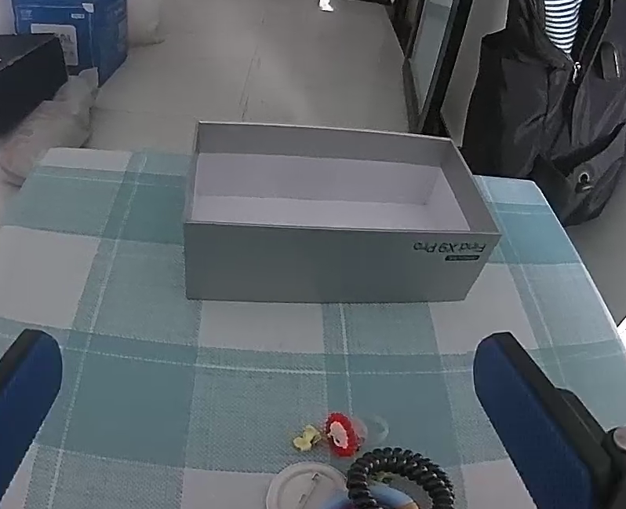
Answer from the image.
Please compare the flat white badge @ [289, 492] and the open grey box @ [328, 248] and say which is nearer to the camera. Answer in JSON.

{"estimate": "flat white badge"}

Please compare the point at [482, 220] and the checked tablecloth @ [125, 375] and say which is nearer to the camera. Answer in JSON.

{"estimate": "checked tablecloth @ [125, 375]"}

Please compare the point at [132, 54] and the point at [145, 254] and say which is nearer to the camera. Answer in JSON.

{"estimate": "point at [145, 254]"}

